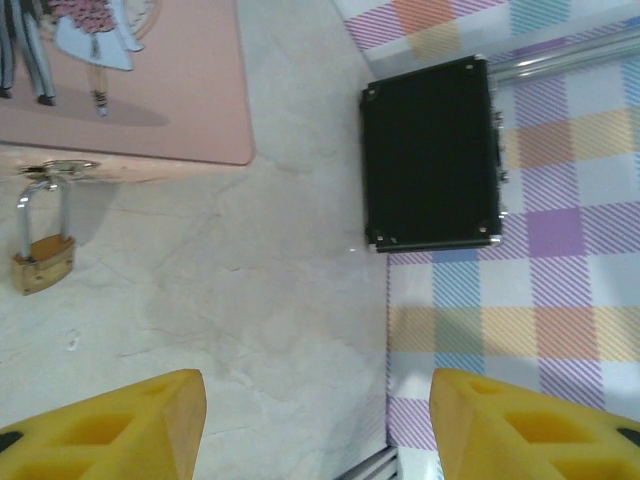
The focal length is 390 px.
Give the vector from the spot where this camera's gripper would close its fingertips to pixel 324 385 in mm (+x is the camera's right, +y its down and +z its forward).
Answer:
(12, 152, 415)

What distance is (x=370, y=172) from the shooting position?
2.195 feet

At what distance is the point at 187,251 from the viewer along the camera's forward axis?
0.319 meters

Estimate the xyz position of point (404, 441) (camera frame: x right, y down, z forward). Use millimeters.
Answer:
(171, 380, 740)

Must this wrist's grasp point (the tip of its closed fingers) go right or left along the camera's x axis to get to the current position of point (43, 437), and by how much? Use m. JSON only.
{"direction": "left", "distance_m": 0.044}

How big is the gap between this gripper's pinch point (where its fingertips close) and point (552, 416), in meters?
0.048

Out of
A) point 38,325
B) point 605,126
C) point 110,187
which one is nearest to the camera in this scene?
point 38,325

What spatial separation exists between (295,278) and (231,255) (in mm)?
115

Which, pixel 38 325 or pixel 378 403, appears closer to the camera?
pixel 38 325

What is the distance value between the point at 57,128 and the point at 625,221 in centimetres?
80.3

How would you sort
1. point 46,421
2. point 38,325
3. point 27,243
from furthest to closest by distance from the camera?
point 38,325, point 27,243, point 46,421

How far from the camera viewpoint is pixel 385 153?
0.657 m

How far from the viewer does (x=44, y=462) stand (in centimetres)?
5.8

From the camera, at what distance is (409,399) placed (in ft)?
2.469

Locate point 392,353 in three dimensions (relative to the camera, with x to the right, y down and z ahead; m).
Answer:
(0.157, 0.226, 0.789)

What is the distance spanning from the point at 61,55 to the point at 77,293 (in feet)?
0.464

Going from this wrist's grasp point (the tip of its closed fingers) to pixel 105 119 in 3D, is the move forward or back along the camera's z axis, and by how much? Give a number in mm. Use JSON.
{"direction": "forward", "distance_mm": 78}

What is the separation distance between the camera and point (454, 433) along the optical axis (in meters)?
0.079

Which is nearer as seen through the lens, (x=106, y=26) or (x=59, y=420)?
(x=59, y=420)

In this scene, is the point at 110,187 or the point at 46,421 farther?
the point at 110,187

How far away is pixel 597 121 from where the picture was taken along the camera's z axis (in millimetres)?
708

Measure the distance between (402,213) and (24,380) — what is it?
53.5cm

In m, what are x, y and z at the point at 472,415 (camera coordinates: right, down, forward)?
(0.029, 0.032, 0.071)

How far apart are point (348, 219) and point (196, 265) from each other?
331mm

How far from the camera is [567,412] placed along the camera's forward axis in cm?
6.9

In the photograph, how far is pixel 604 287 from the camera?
64.9 cm

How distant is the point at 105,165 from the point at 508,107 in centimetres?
81.6
